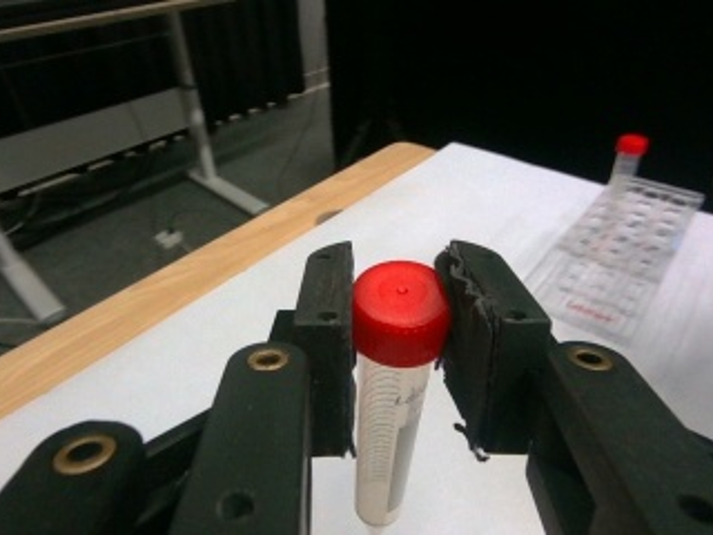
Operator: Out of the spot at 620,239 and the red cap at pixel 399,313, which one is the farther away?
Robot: the spot at 620,239
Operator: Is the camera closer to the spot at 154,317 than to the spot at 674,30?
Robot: yes
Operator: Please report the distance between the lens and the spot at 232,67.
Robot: 232.8 centimeters
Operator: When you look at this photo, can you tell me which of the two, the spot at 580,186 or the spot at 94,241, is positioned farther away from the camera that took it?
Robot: the spot at 94,241
